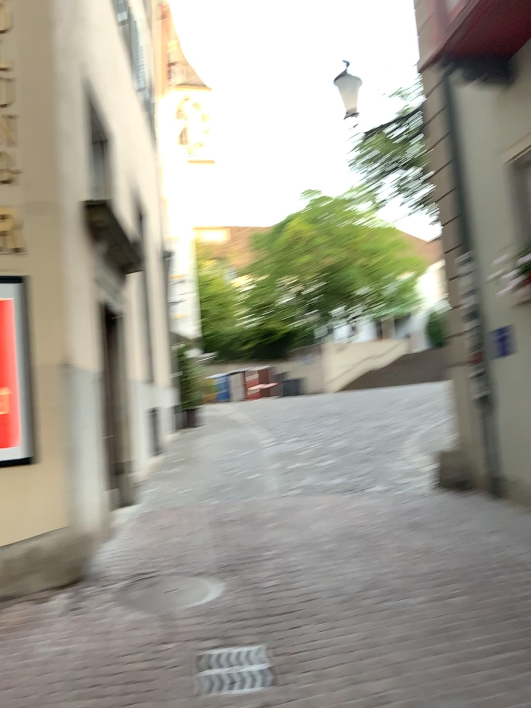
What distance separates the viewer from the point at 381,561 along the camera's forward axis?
4.48 metres

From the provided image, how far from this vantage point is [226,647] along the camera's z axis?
11.2 ft

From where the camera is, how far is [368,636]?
11.1 feet

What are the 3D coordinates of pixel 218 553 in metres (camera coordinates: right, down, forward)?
(-0.40, 1.68, 4.95)

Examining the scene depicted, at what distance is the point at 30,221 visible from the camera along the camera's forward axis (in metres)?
4.78

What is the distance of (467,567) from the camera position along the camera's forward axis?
4219mm

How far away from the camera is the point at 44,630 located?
12.1 feet

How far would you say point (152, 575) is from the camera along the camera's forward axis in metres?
4.54

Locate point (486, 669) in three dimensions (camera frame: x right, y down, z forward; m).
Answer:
(1.08, 1.55, 2.90)

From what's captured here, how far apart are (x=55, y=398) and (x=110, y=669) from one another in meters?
2.20

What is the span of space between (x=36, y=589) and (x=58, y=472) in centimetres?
86

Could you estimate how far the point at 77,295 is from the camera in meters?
4.82

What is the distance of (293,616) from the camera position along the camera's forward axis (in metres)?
3.73

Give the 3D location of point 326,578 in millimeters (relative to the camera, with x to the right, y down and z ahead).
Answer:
(430, 1627, 4273)
